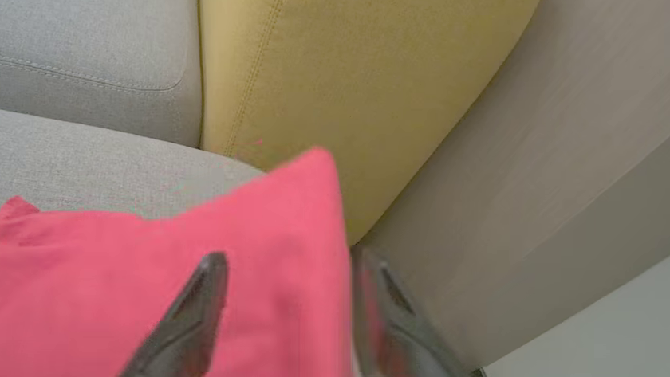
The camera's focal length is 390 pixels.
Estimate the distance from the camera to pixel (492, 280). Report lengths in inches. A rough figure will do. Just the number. 19
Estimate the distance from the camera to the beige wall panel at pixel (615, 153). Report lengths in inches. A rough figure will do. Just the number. 16
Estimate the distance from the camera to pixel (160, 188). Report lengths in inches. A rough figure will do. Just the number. 12
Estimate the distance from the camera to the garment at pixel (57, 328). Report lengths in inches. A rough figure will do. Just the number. 6
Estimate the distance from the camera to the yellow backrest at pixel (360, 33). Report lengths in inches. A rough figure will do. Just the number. 16
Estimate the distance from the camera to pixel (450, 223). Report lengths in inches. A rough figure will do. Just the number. 21
